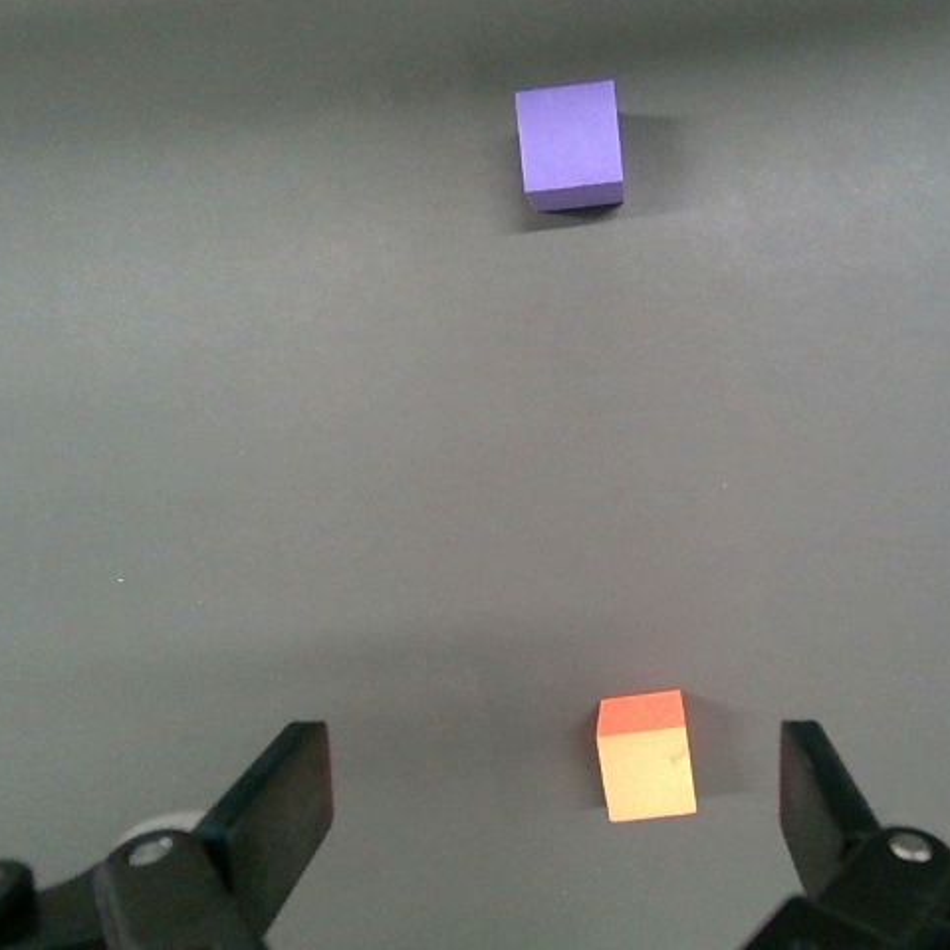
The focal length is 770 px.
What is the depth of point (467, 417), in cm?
55.1
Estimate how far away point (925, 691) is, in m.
0.557
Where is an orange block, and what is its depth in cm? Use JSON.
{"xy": [645, 752], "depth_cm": 51.6}
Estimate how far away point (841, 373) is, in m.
0.531
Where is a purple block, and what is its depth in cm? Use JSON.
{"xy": [570, 125], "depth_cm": 46.7}
